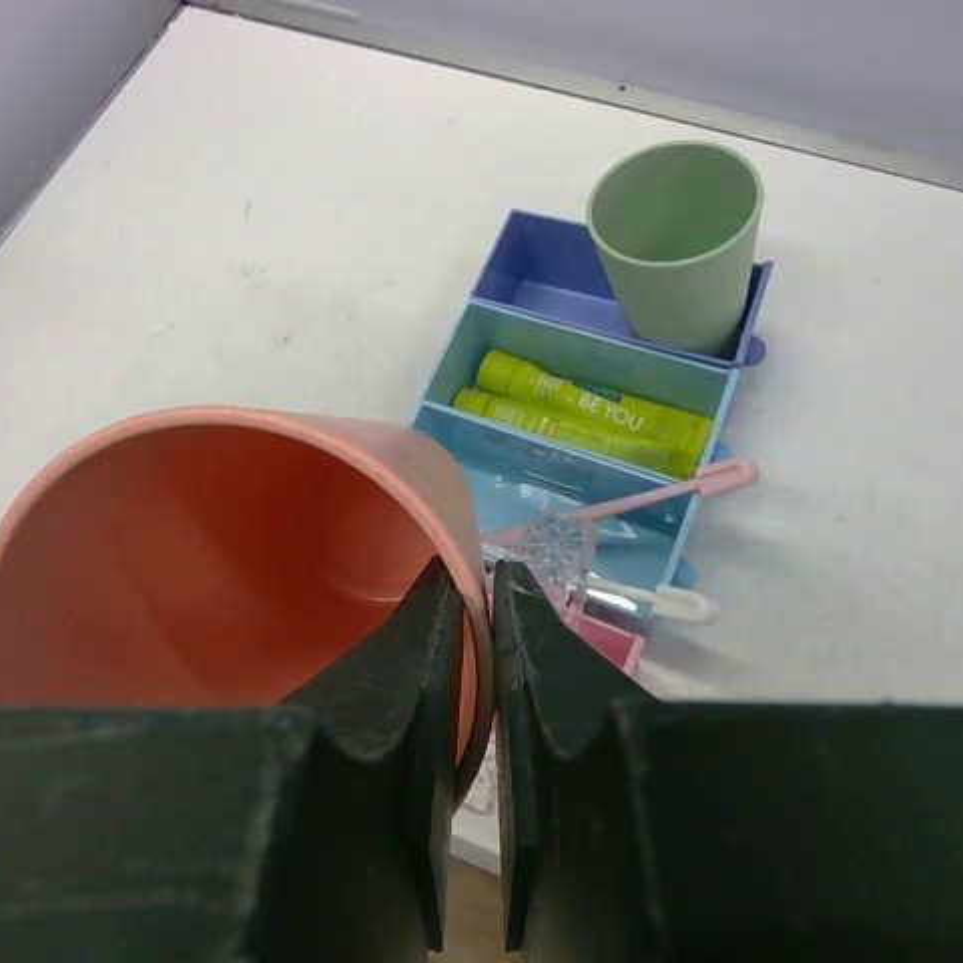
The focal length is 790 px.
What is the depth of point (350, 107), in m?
0.663
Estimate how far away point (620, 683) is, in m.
0.088
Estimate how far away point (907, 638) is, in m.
0.443
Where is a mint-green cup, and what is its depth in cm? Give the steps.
Pixel: (677, 209)
Edges: (654, 342), (684, 144)
Size in pixels = √((684 - 654)² + (342 - 144)²) = 200 px
True size ≈ 10.6 cm
Distance from the camera = focal length · true size / size in pixels = 790 · 10.6 / 200 = 41.9 cm
